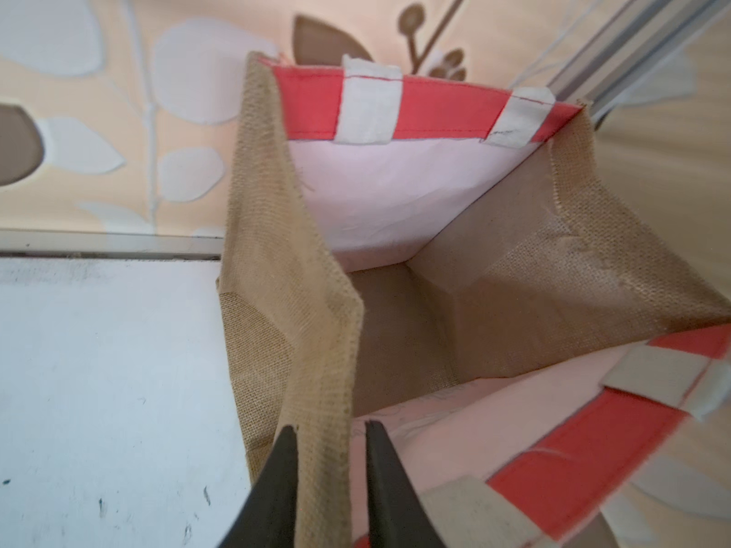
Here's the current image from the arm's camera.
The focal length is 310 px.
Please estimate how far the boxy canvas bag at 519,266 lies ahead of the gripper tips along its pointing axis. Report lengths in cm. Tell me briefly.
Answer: 17.6 cm more.
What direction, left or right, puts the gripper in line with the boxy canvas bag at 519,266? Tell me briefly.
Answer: The boxy canvas bag at 519,266? right.
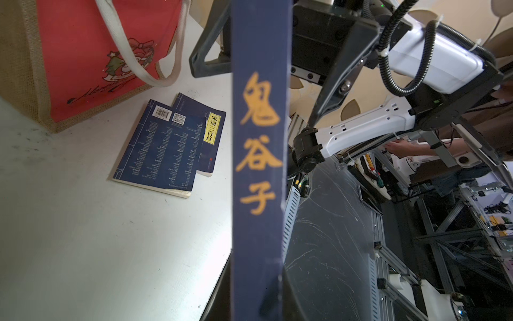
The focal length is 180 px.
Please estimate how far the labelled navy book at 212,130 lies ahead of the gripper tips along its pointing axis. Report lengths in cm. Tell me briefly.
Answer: 37.7 cm more.
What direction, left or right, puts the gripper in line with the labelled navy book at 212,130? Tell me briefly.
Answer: The labelled navy book at 212,130? left.
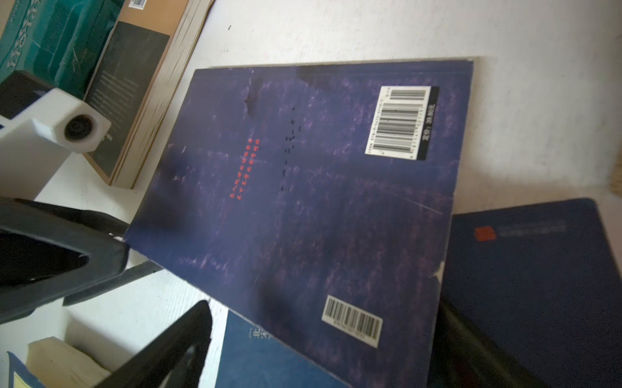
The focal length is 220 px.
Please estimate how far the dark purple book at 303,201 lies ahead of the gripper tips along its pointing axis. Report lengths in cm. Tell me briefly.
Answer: 4.2 cm more.
